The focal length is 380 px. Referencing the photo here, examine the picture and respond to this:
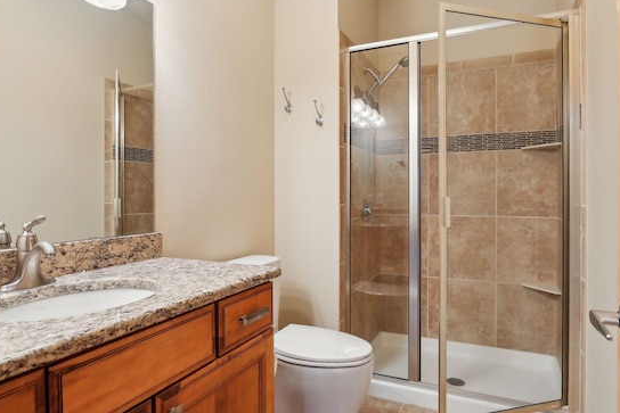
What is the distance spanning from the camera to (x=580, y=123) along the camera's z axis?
1.81 m

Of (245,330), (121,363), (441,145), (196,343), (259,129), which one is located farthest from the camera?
(259,129)

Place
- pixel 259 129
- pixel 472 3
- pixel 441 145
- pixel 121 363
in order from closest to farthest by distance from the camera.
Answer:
pixel 121 363, pixel 441 145, pixel 259 129, pixel 472 3

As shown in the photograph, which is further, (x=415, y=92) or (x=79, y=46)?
(x=415, y=92)

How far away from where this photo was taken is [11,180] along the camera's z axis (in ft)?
3.34

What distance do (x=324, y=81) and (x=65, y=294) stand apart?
5.56ft

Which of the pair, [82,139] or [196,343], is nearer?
[196,343]

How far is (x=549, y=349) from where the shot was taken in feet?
6.79

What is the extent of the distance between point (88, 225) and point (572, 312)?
86.0 inches

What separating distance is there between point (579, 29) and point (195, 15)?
70.8 inches

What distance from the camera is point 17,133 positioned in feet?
3.38

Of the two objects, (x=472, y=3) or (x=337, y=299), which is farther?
(x=472, y=3)

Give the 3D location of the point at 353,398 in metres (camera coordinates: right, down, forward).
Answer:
(0.18, 0.78, 1.56)

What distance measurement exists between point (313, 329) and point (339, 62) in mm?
1462

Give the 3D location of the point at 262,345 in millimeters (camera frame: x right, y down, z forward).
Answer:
(-142, 411, 1124)

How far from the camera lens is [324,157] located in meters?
2.18

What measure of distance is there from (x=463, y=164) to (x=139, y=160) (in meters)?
1.70

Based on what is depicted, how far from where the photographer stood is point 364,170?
2.38 meters

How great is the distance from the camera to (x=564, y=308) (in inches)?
77.9

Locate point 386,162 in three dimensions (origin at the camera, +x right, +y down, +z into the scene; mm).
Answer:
(476, -278, 2373)

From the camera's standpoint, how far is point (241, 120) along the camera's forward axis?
2000 millimetres

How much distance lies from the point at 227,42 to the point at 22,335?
1.65 meters

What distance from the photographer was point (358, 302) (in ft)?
7.86
